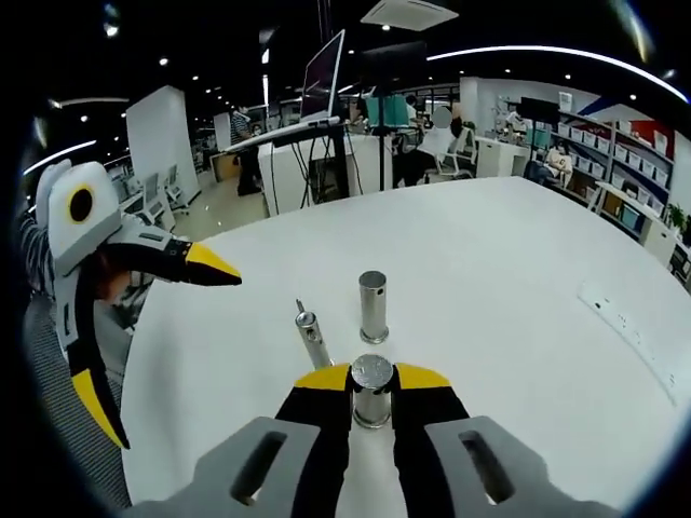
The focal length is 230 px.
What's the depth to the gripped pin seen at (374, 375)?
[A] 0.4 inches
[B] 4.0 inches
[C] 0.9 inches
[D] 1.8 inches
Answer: [B]
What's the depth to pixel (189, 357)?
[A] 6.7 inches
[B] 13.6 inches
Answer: [A]
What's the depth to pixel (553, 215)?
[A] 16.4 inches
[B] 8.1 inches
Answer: [A]
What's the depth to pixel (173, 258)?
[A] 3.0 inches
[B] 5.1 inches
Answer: [B]
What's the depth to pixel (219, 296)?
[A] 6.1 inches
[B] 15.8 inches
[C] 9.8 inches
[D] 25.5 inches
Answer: [C]
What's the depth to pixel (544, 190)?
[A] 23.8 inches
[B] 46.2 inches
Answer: [A]
